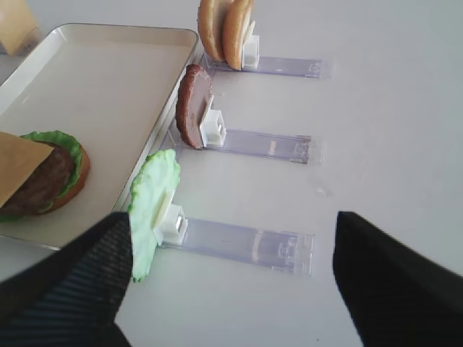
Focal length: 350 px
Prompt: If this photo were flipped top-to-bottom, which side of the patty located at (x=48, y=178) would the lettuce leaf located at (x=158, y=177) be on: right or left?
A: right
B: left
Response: A

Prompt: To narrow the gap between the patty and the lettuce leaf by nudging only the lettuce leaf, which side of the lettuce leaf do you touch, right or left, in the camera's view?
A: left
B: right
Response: B

